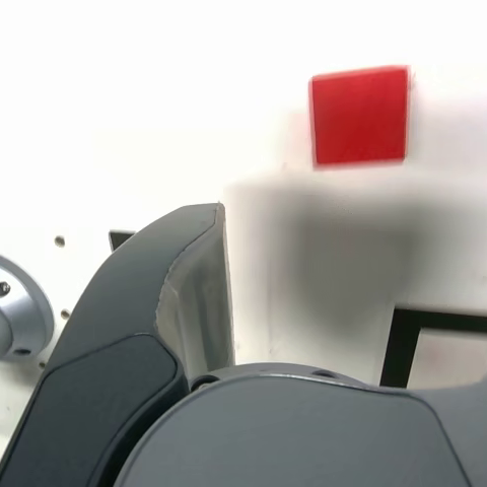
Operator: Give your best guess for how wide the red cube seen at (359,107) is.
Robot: 4.9 centimetres.
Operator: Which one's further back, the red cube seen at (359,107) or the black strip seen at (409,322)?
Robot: The black strip.
